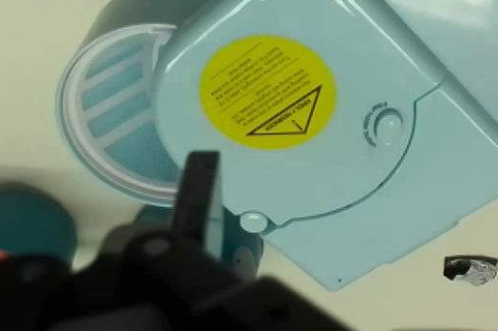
Given the yellow sticker, is the lid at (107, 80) left or right of it in the image?
left
Is a finger opening of 30 mm too small for the yellow sticker? (yes/no)
yes
